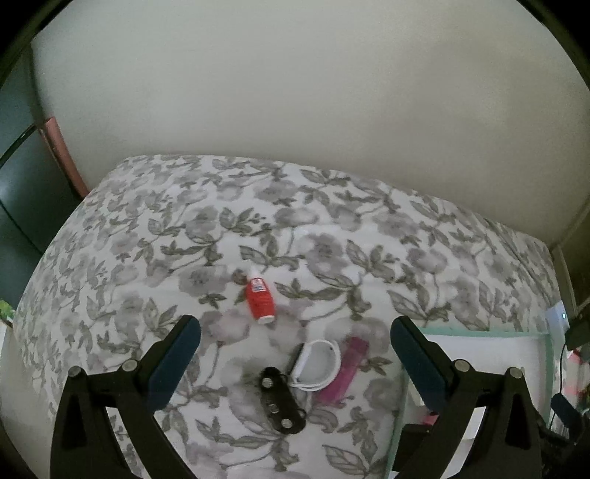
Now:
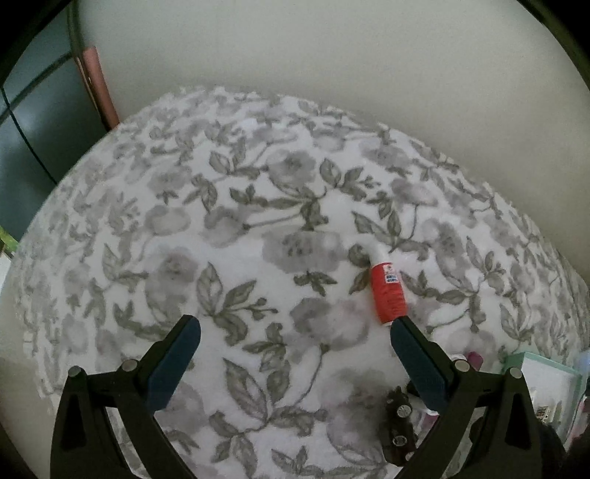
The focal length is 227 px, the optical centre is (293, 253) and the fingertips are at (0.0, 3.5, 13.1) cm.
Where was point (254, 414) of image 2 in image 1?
[181, 393]
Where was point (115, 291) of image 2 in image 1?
[96, 326]
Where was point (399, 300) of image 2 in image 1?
[263, 303]
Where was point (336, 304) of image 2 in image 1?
[225, 313]
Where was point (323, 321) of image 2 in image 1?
[218, 325]
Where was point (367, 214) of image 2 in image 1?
[250, 245]
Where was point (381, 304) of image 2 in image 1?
[252, 308]
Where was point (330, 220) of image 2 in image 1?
[223, 255]
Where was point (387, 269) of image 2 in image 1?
[255, 282]
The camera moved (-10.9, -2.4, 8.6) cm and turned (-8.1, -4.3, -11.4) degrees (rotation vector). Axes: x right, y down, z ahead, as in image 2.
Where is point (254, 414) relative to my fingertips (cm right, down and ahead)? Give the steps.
Same point in image 1: (181, 393)
Lens distortion: large, but it has little effect on this depth
Without the rotation = (181, 393) rotated by (8.1, 4.3, 11.4) degrees = (188, 328)
Shift in y = 328 - 414 = -86 px
Pixels from centre = 328 - 253 = 75 px
Depth = (focal length * move down - pixels from centre * move ahead) / shift = (227 * (-2.4) - 75 * 8.6) / (-86) = (-544.8 - 645) / (-86) = -1189.8 / (-86) = 13.8 cm
Right of the camera: about -2.9 cm
Down from the camera: about 12.2 cm
From the fingertips = (right, down, depth) - fingertips = (-2.9, 12.2, 13.8) - (0.0, 3.5, 13.1) = (-2.9, 8.7, 0.7) cm
Between the fingers? no
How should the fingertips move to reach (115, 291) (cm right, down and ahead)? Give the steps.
Same point in image 1: (96, 326)
Lens distortion: too large to triangulate
Depth: about 19.2 cm
Right of the camera: about -19.9 cm
Down from the camera: about 4.2 cm
From the fingertips = (right, down, depth) - fingertips = (-19.9, 4.2, 19.2) - (0.0, 3.5, 13.1) = (-19.9, 0.7, 6.1) cm
Between the fingers? no
